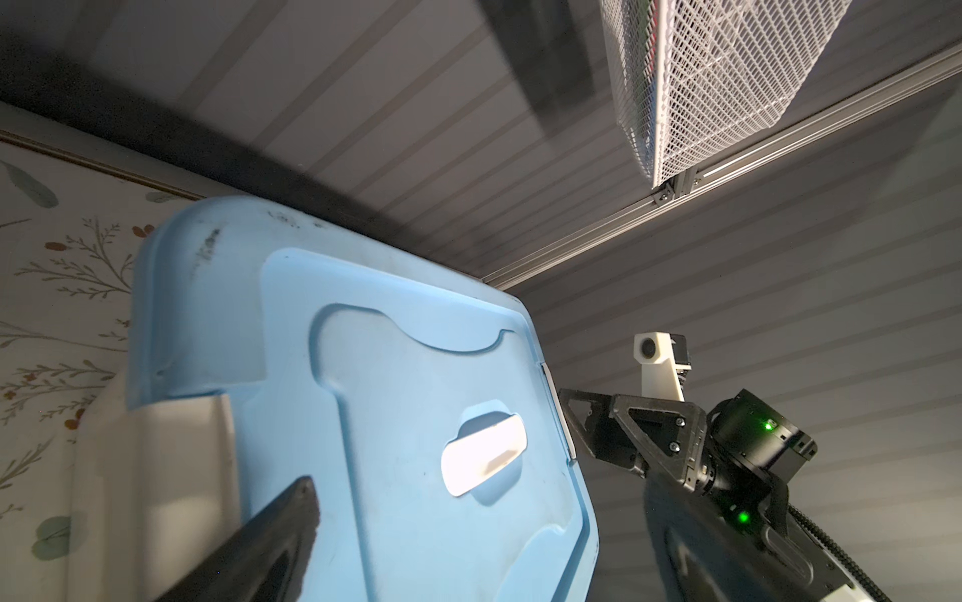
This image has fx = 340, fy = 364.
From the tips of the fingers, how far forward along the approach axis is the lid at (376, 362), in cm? 7.2
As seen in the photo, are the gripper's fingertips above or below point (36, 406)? Below
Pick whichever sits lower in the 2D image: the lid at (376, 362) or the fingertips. The fingertips
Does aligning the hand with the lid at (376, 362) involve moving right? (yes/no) No
